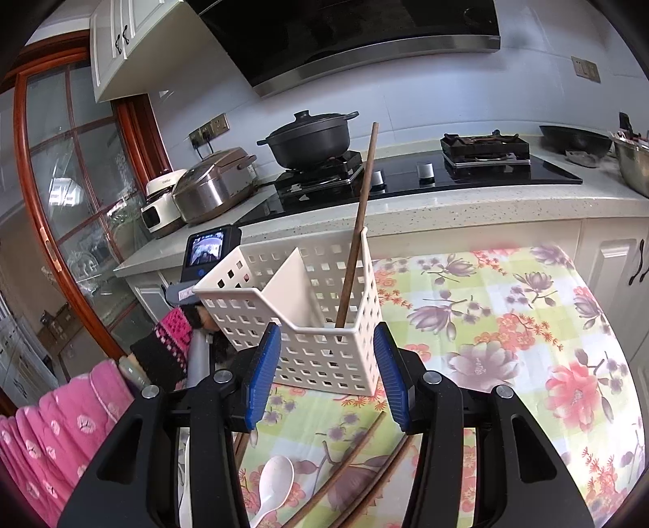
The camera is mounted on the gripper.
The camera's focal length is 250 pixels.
viewer distance to the single chopstick located at x=359, y=228 (inches) = 8.1
point-to-point distance the steel cooker located at x=215, y=187–the stone counter located at x=446, y=207 (inches) = 28.1
the steel cooker located at x=215, y=187/the black pot located at x=312, y=138 closer to camera = black pot
pixel x=469, y=371 observed depth (inches) = 8.3
viewer distance to the stone counter located at x=446, y=207 (inches) = 13.3
pixel x=282, y=361 compared to pixel x=469, y=280, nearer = pixel x=282, y=361
sensor-to-pixel x=178, y=395 distance (inches) = 2.9
